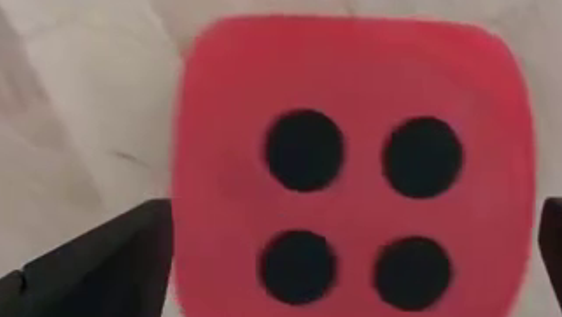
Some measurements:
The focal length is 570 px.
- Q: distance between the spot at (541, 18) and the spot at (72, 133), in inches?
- Estimated: 6.7 inches.
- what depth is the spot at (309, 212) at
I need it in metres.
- Close to 0.120 metres.
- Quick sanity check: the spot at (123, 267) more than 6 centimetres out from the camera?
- yep
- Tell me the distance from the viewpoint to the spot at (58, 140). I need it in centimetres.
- The camera is 19.9 centimetres from the spot at (58, 140).
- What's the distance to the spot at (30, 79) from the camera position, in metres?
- 0.195 metres.
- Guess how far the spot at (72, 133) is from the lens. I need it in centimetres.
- The camera is 19.9 centimetres from the spot at (72, 133).
